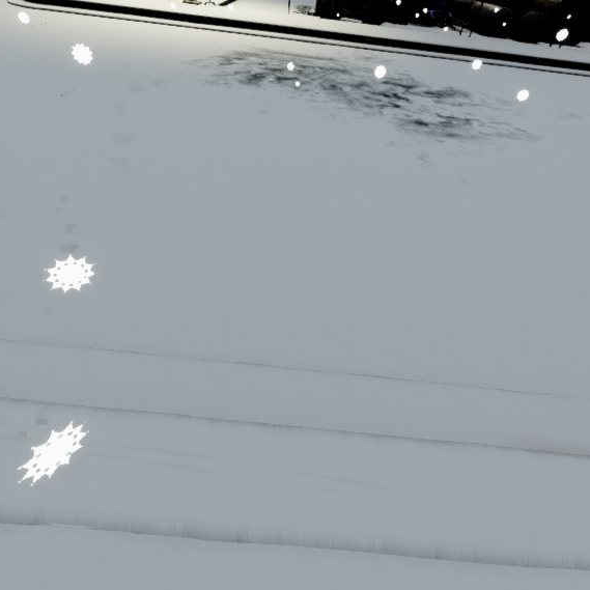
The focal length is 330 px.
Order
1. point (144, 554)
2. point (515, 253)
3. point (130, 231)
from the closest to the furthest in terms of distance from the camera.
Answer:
1. point (144, 554)
2. point (130, 231)
3. point (515, 253)

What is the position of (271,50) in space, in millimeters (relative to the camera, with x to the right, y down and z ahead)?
(-589, -5991, 7860)

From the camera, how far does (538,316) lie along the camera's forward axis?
2333mm

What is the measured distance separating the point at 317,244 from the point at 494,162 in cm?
313

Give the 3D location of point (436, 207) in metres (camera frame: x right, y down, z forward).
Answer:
(1.37, -0.85, 3.23)

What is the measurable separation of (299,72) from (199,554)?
7681mm

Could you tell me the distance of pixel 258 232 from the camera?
8.71ft

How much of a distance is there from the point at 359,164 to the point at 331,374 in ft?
9.28

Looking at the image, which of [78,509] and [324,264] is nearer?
[78,509]

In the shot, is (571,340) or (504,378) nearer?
(504,378)

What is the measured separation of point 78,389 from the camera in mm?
1550

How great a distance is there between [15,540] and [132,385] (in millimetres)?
656

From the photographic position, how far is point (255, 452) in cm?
123

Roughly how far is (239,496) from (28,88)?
597 centimetres

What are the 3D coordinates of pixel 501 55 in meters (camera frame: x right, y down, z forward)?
(6.00, -6.99, 9.51)

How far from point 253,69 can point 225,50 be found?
5.77ft

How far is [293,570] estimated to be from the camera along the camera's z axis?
106 centimetres

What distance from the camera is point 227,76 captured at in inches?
230

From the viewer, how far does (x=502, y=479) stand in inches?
50.6

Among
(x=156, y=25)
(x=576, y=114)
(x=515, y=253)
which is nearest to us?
(x=515, y=253)

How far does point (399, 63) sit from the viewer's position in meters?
8.18

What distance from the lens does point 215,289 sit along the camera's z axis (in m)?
2.19

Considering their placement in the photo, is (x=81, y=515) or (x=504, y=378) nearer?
(x=81, y=515)
